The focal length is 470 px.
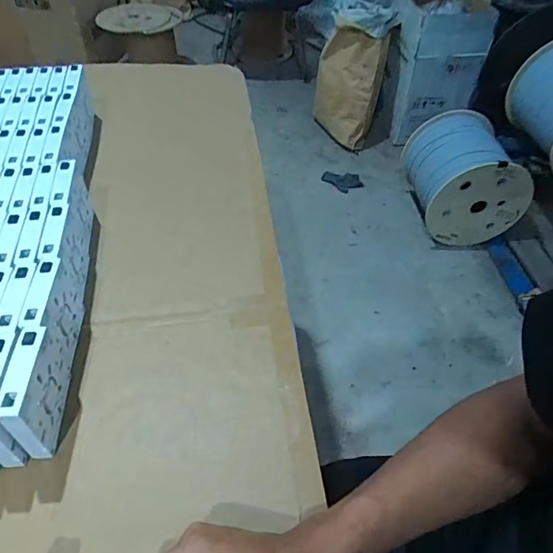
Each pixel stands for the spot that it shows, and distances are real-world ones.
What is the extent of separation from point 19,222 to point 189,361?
0.24 metres

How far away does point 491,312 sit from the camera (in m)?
1.46

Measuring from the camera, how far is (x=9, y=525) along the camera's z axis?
388 millimetres

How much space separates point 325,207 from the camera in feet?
5.80

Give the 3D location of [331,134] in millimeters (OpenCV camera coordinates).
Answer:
(237, -614, 2018)

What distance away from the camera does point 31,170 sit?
1.859ft

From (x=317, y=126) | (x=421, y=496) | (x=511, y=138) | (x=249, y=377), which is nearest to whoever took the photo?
(x=421, y=496)

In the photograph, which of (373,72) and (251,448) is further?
(373,72)

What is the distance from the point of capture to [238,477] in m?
0.42

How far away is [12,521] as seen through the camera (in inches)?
15.38

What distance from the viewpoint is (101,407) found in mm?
470

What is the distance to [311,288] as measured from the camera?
1496 mm

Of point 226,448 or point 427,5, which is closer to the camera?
point 226,448

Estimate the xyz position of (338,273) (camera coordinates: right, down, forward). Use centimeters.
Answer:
(20.7, -1.1, 155.9)

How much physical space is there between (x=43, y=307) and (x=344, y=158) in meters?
1.70

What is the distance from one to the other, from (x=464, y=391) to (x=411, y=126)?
1.21 m

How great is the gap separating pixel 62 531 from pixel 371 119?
1.96 metres

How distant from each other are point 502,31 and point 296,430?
63.63 inches

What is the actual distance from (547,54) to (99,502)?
5.663 ft

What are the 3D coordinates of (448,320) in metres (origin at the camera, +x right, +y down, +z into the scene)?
(0.524, 0.134, 1.431)

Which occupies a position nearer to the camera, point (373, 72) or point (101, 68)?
point (101, 68)

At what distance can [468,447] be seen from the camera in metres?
0.38

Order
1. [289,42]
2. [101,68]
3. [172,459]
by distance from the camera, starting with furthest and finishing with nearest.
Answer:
[289,42] > [101,68] > [172,459]
